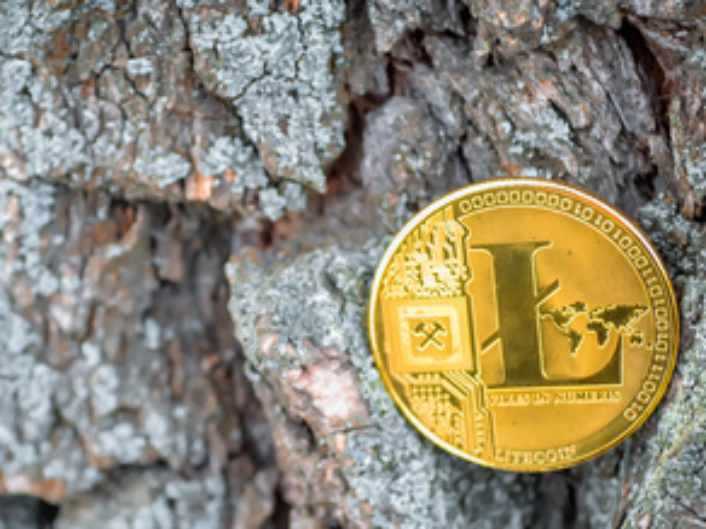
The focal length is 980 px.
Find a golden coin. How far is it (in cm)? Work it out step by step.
Location: (523, 324)
Edge pixels: (373, 283), (673, 365)
Span in the image = √((673 - 373)² + (365 - 283)²) = 311 px
Physical span ≈ 4.0 cm
Distance = focal length · physical span / span in the image = 980 · 4.0 / 311 = 12.6 cm
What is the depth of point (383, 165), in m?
0.135
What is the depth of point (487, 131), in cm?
12.9
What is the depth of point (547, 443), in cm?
12.8
